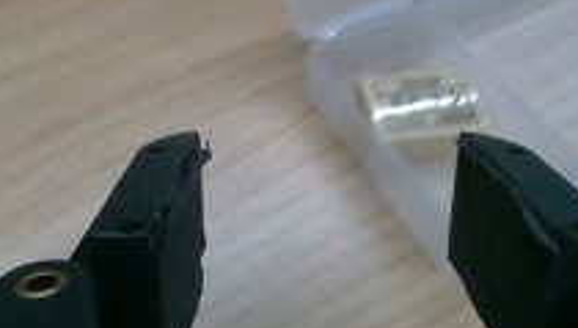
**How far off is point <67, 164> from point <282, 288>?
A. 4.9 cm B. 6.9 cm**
B.

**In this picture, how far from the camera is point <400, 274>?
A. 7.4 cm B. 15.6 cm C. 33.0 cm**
B.

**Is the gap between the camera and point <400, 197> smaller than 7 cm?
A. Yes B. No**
B.

